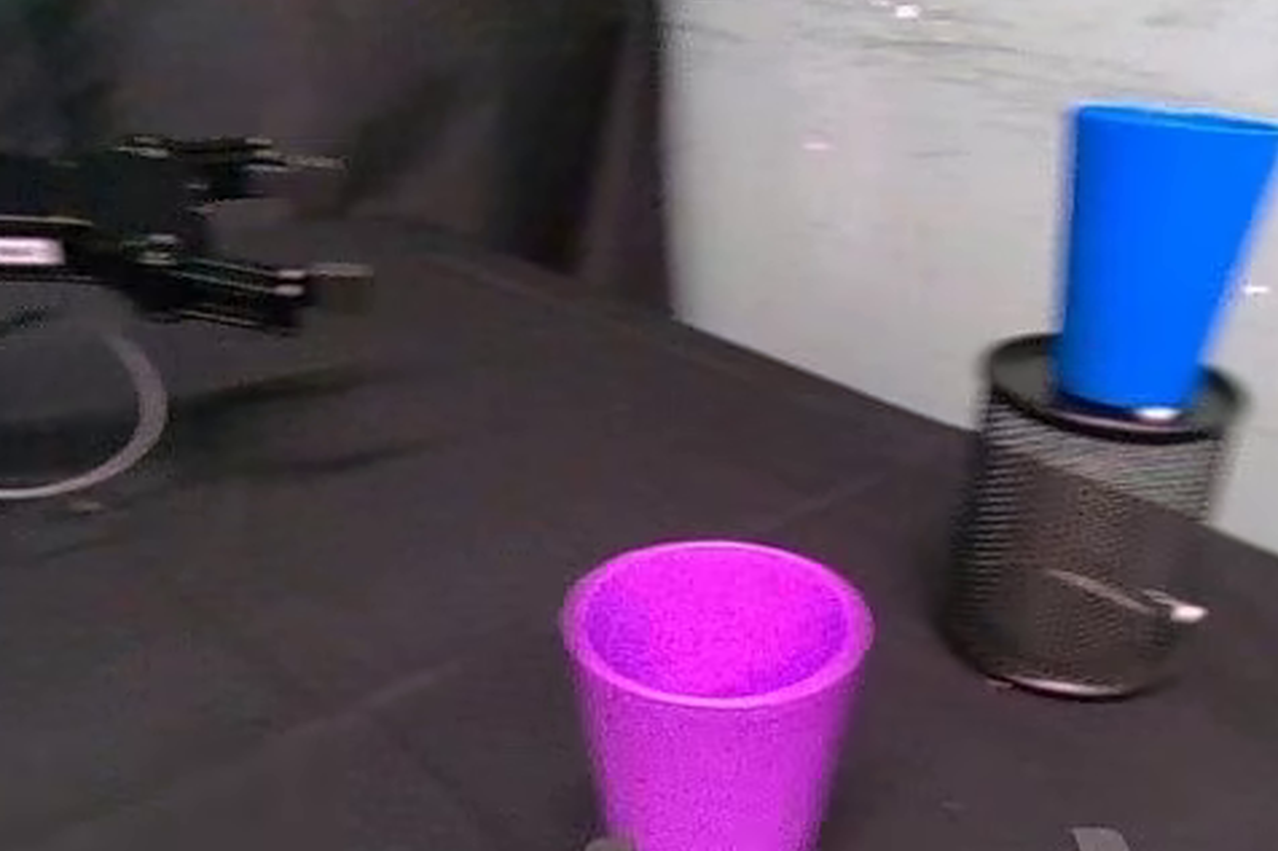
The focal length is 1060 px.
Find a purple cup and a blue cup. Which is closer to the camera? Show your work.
Purple cup: at (718, 736), depth ~ 20.5 cm
Blue cup: at (1161, 253), depth ~ 29.2 cm
Compare the depths: 20.5 < 29.2
Answer: purple cup
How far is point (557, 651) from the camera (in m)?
0.351
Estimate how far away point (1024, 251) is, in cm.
79.2
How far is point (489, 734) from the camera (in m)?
0.311
